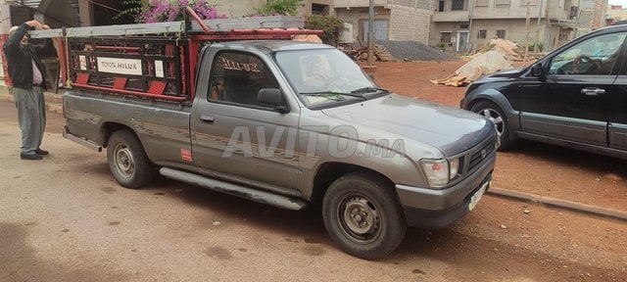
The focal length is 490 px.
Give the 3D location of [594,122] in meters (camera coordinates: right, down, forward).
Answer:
(3.24, -0.21, 5.64)

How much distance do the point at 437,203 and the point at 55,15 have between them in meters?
13.7

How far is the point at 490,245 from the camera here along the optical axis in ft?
14.4

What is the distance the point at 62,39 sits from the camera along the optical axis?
634 cm

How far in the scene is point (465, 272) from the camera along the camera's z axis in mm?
3885

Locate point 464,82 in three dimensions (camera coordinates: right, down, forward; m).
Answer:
(4.03, -1.55, 13.02)

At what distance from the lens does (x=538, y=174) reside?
6.01 meters

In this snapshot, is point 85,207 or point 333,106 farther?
point 85,207

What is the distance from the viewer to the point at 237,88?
4703mm

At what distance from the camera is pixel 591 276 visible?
3.84 metres

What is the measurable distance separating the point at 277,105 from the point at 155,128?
1.77 metres

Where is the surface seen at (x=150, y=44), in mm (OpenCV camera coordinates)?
(-1777, -1051, 5324)

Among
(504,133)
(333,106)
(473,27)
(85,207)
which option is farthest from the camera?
(473,27)

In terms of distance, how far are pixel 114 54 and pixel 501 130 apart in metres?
5.15

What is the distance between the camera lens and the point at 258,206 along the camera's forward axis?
5375 mm

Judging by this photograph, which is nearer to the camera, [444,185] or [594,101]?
[444,185]

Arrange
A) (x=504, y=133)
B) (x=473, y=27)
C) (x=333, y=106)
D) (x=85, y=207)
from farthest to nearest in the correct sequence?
(x=473, y=27) > (x=504, y=133) > (x=85, y=207) > (x=333, y=106)

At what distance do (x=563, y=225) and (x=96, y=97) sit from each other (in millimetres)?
5382

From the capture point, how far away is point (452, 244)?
4391mm

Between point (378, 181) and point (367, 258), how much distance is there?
0.67 metres

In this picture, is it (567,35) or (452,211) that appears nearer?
(452,211)

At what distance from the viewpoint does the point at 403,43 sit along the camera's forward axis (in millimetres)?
30094

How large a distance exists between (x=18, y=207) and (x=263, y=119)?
2.93 meters
